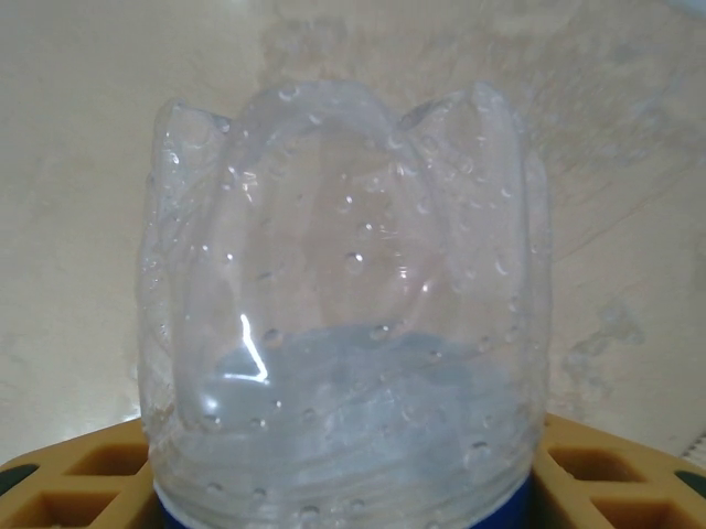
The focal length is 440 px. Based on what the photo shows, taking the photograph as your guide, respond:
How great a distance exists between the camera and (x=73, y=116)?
0.279 m

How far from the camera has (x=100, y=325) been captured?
0.270 meters

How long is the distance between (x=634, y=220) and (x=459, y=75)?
5.57 inches

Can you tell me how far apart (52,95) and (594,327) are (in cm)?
37.4

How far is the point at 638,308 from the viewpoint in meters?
0.262

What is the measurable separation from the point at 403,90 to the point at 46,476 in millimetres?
266

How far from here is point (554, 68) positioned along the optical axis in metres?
0.273

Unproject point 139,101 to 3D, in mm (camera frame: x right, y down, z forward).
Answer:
(-136, -104, 279)

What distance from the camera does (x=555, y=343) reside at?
26.1 cm

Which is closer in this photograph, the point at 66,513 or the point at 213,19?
the point at 66,513

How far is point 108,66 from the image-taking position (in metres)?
0.281

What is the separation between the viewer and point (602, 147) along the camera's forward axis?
0.269 meters

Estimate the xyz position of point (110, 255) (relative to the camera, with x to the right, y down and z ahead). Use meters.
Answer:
(-0.151, -0.004, 0.273)

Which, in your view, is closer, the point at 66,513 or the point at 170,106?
the point at 66,513

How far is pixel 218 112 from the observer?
27.7 cm

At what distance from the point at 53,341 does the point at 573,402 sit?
1.056ft

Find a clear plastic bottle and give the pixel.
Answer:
(343,332)

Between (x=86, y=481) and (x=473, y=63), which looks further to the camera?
(x=473, y=63)
